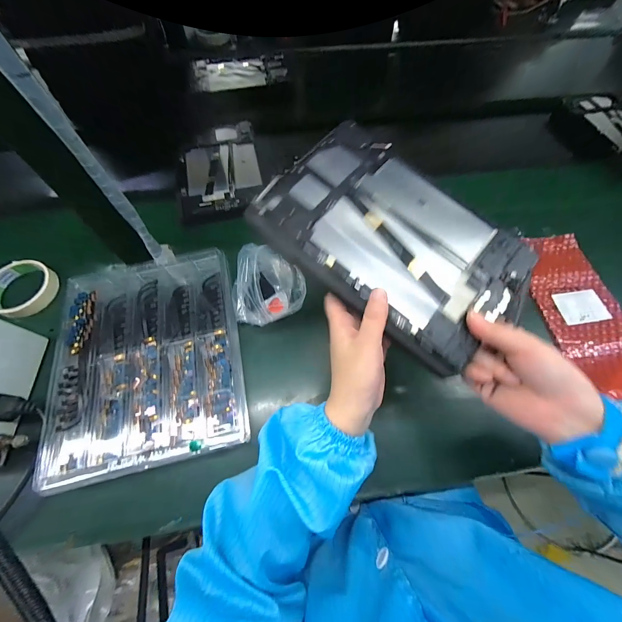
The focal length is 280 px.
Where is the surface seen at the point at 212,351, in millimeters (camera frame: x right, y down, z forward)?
(-129, 53, 362)

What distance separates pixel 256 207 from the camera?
10.47 inches

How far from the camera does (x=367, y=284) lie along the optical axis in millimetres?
251

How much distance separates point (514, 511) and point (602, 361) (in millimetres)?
802

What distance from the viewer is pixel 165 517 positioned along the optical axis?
0.324 m

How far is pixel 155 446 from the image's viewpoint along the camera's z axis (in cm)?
30.8

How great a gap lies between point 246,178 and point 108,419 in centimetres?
42.5

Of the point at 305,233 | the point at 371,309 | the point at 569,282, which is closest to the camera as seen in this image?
the point at 371,309

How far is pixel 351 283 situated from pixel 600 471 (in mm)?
218

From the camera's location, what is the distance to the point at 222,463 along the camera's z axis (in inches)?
14.11

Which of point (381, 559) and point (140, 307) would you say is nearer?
point (381, 559)

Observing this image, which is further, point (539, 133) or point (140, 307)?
point (539, 133)

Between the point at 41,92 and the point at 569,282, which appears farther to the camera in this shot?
the point at 569,282

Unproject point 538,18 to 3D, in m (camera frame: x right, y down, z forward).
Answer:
(0.712, -0.913, 0.871)

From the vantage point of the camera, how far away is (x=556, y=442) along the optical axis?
208 millimetres

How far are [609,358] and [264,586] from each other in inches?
19.85

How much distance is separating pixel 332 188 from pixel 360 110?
2.912ft

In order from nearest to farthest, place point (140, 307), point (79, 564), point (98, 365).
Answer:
point (98, 365)
point (140, 307)
point (79, 564)

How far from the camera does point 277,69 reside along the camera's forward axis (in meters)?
0.683

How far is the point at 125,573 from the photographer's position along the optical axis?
59.9cm

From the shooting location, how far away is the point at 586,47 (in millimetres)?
1033

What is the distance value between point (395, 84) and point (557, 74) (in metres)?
0.784

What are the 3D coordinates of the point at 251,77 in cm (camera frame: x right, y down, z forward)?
(-14.0, -55.4, 66.1)
